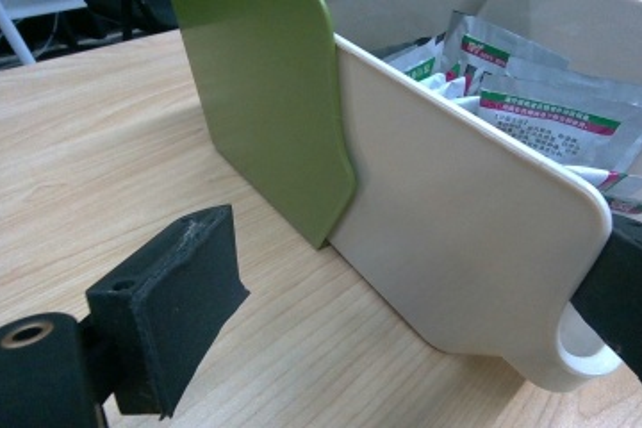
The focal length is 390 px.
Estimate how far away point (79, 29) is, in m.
1.60
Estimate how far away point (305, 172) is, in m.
0.17
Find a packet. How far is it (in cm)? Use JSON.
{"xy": [589, 131], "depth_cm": 15.5}
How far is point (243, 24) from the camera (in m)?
0.15
